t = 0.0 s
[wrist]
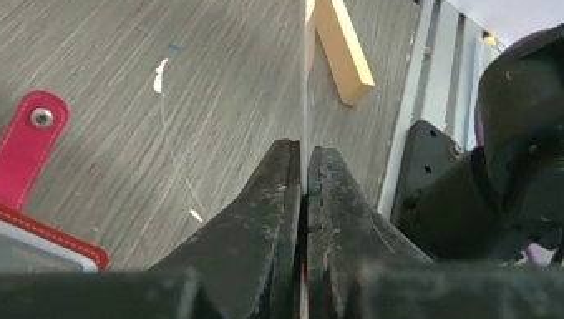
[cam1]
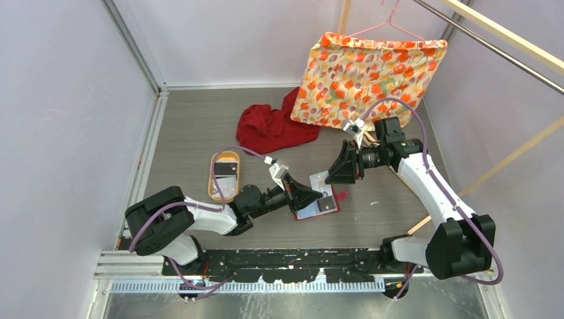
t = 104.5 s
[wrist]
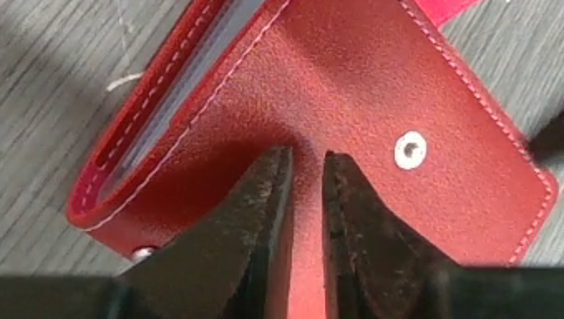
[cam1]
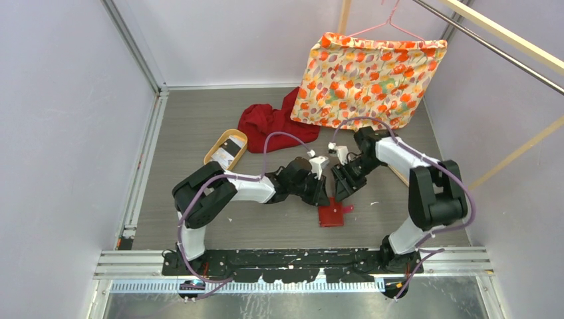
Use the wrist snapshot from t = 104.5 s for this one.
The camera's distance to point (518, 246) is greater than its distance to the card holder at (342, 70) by 0.039 meters.
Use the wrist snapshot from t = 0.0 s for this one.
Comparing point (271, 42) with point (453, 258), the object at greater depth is point (271, 42).
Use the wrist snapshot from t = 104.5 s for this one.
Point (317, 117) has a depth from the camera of 0.152 meters.
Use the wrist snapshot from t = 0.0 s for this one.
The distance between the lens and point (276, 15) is 0.504 meters.
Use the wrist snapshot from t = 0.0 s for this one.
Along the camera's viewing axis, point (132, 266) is 0.327 meters out.
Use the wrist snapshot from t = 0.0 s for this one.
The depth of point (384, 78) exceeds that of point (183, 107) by 0.134 meters.
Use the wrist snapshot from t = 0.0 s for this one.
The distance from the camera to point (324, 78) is 0.491 meters.
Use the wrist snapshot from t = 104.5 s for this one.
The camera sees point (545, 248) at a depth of 0.247 meters.
